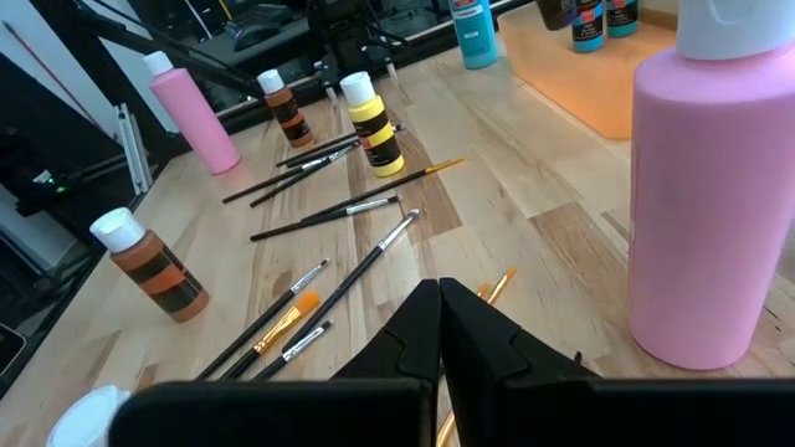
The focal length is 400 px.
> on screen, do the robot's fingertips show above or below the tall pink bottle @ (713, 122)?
The robot's fingertips appear below the tall pink bottle @ (713, 122) in the picture.
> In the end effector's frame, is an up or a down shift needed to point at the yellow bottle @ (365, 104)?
To aim directly at the yellow bottle @ (365, 104), the end effector must shift, in its own frame, up.
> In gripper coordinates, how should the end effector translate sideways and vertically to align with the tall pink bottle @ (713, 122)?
The gripper should go 7.9 cm right and 4.2 cm up.
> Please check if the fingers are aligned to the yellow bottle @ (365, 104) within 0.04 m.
Nope
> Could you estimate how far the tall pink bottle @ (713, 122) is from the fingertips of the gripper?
Around 9.3 cm, I'd say.
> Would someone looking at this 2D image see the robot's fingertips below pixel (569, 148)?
Yep.
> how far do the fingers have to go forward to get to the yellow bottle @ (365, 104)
Estimated 28.5 cm.
